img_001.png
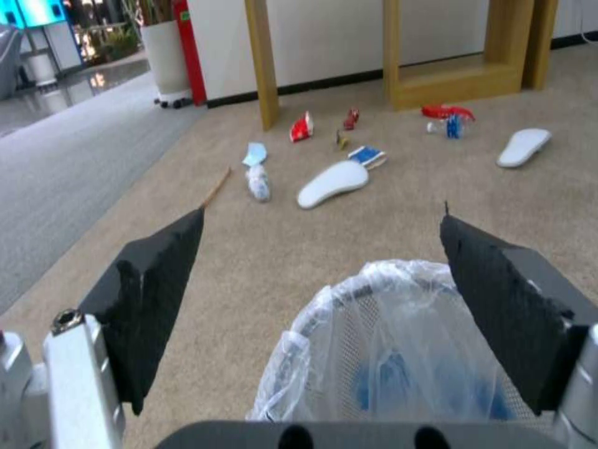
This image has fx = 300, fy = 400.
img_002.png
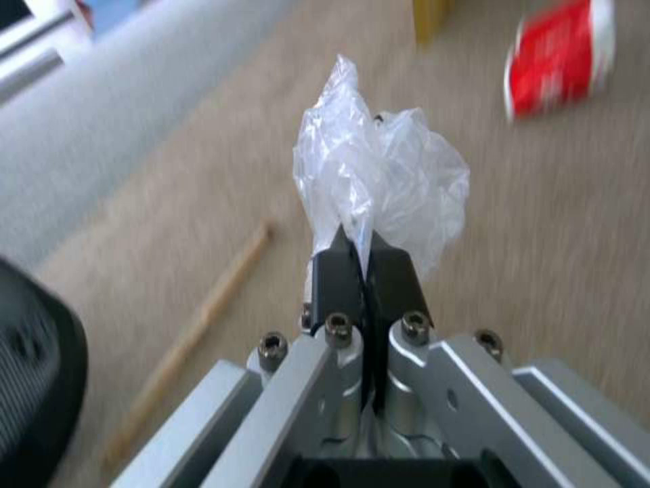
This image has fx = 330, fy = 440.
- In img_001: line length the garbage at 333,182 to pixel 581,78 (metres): 1.31
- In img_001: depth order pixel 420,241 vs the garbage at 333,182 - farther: garbage at 333,182
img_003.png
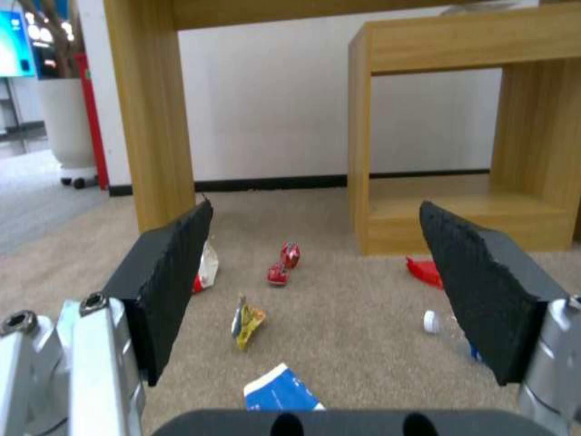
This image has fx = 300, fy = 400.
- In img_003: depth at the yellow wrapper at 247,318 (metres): 0.59
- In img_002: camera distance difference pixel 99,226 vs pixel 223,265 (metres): 0.19
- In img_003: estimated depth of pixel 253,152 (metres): 1.44
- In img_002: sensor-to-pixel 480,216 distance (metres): 0.33
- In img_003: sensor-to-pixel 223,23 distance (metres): 1.07
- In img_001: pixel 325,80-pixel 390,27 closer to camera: pixel 390,27
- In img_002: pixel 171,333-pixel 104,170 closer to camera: pixel 171,333
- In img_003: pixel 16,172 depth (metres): 2.29
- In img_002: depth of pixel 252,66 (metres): 0.86
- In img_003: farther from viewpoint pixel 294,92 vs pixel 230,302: pixel 294,92
